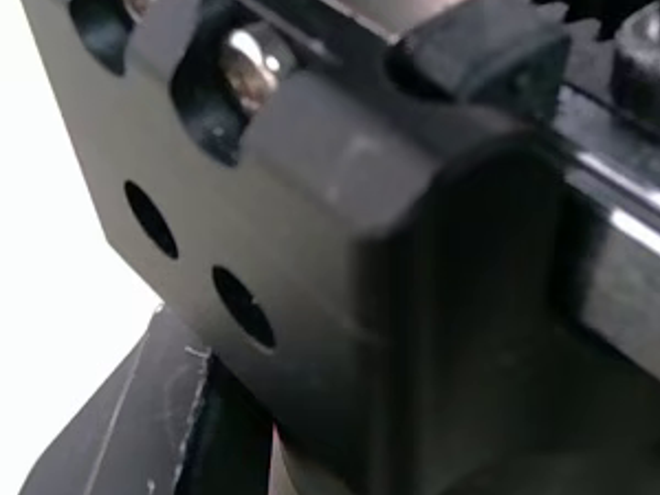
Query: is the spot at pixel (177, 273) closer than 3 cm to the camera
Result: No.
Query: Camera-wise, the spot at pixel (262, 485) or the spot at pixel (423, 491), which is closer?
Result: The spot at pixel (423, 491).
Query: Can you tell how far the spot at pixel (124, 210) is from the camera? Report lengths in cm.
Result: 6.4 cm.
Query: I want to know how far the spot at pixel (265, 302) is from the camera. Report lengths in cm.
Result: 5.5 cm.
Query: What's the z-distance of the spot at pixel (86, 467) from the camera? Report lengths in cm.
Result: 6.3 cm.
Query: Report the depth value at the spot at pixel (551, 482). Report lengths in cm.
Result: 7.1 cm.
